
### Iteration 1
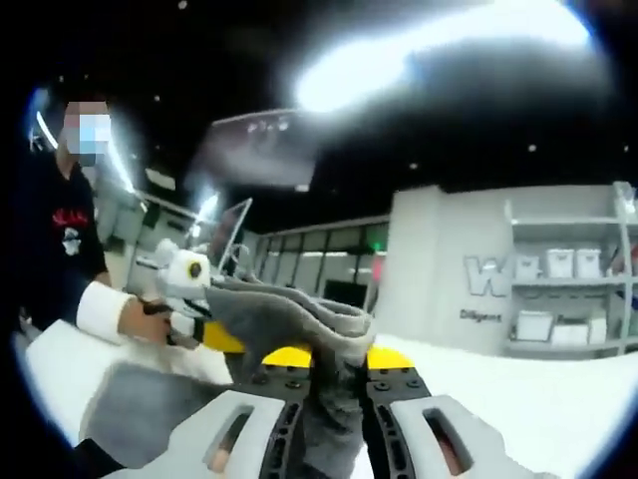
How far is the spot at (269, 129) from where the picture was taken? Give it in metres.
approx. 0.65 m
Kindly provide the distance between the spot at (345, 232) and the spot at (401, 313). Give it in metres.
approx. 2.30 m
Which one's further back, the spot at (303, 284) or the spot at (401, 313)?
the spot at (303, 284)
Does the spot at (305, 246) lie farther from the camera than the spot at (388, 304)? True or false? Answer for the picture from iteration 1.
true

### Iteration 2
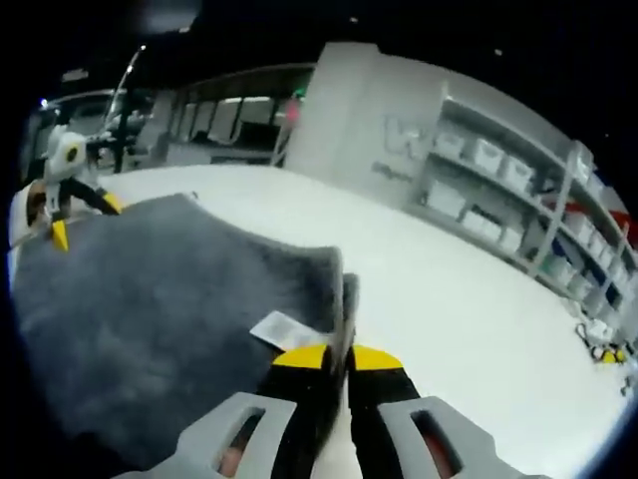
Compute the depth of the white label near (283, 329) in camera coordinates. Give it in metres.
approx. 0.13 m
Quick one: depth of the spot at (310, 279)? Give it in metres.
approx. 0.18 m

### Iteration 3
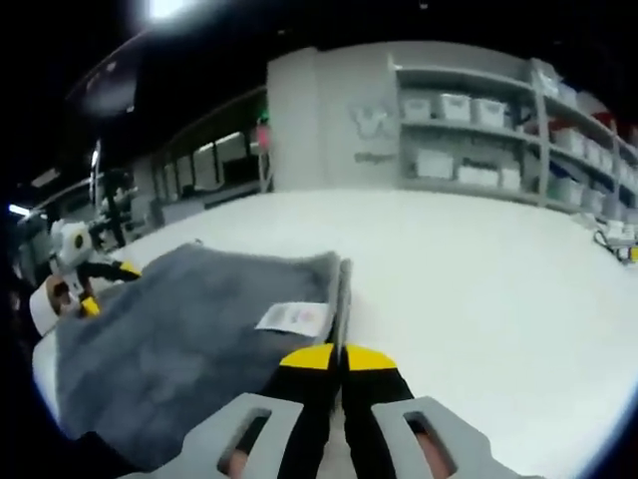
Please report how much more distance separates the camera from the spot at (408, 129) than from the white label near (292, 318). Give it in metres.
approx. 1.81 m
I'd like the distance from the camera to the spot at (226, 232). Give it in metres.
approx. 0.44 m

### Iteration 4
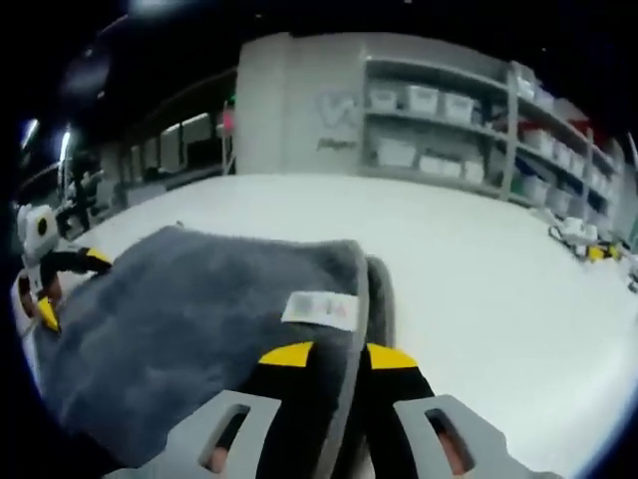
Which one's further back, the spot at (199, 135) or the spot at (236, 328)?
the spot at (199, 135)
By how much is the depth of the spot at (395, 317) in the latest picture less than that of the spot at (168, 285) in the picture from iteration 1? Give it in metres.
0.04 m
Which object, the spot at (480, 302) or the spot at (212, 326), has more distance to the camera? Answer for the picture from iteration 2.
the spot at (480, 302)

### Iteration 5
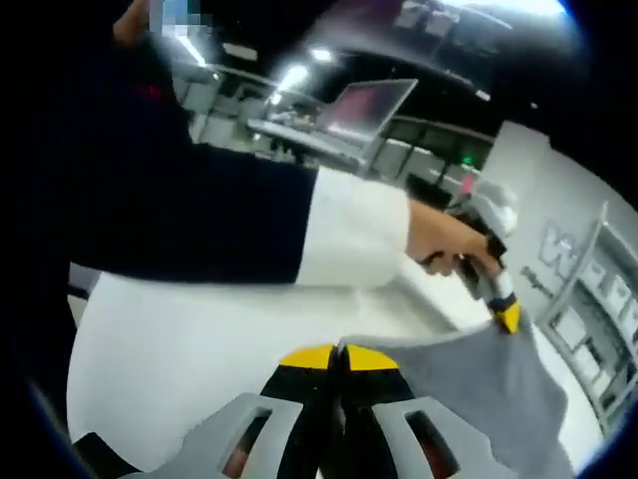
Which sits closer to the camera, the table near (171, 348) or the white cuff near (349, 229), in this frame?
the table

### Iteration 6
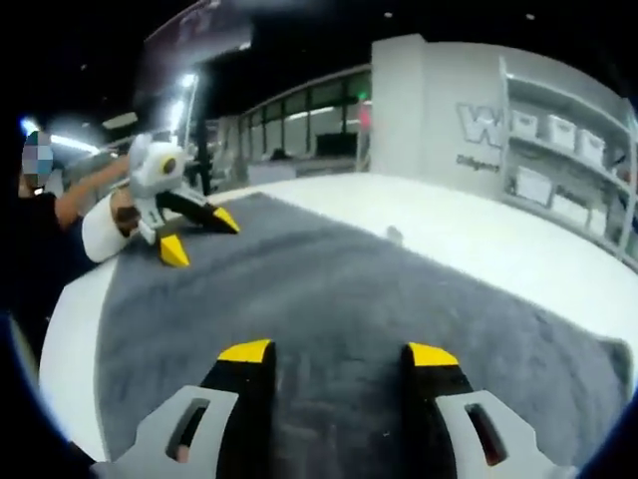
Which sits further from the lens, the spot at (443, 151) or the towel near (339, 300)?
the spot at (443, 151)
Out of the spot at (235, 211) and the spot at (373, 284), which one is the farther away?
the spot at (235, 211)
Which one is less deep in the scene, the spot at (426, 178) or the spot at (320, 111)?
the spot at (426, 178)
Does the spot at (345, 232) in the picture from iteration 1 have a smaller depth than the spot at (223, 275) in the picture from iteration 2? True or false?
false
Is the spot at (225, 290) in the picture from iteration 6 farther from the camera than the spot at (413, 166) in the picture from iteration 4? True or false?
false
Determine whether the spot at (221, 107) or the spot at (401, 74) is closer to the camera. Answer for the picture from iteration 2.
the spot at (401, 74)
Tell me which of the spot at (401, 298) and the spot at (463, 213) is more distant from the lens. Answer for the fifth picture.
the spot at (401, 298)
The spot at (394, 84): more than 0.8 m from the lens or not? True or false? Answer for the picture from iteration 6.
true
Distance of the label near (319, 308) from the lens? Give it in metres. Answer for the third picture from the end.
approx. 0.14 m
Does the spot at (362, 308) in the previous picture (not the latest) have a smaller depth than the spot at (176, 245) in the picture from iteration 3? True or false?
true
